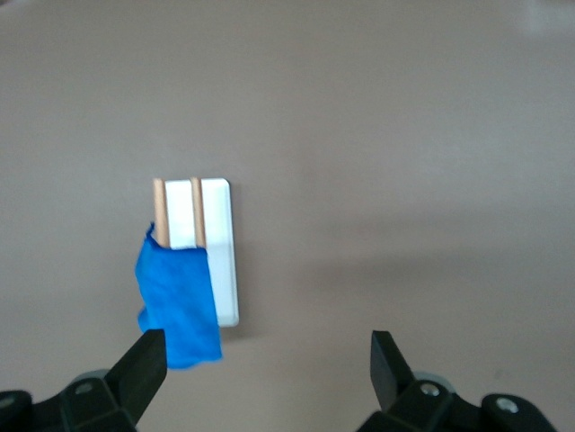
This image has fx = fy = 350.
With respect to the fingers, the towel at [172, 276] is located on the left.
As far as I can tell, the towel at [172, 276] is 16.7 in from the camera.
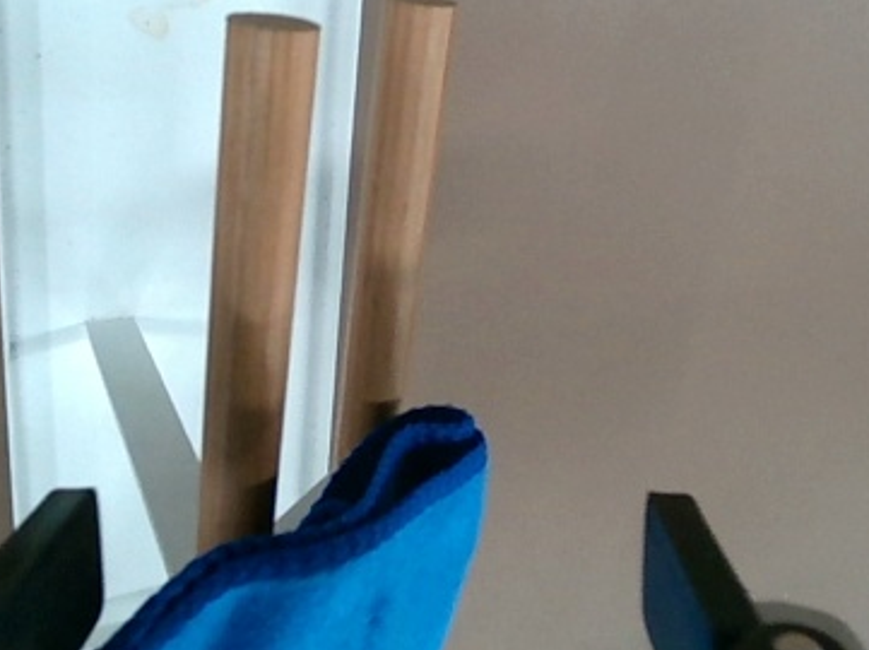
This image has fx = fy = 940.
With respect to the fingers, the towel at [287, 646] is located on the left.
As far as I can tell, the towel at [287, 646] is 5.7 in from the camera.
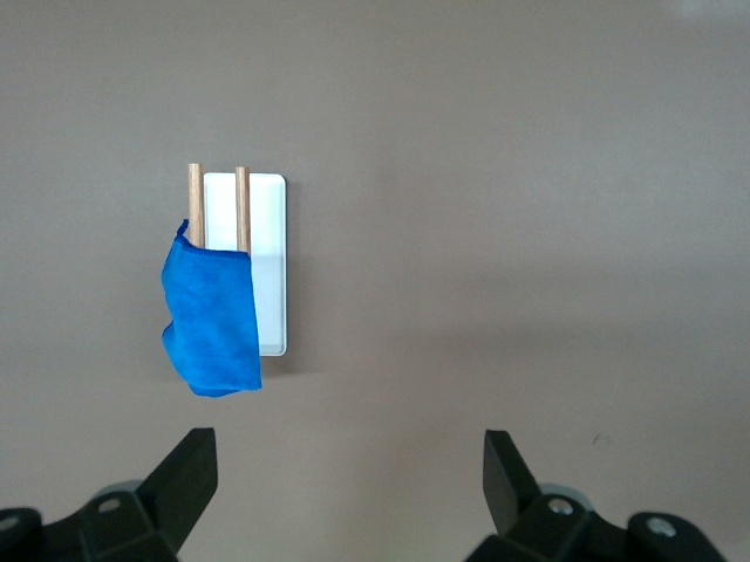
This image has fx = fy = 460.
With respect to the fingers, the towel at [209, 338] is located on the left.
As far as I can tell, the towel at [209, 338] is 18.5 in from the camera.
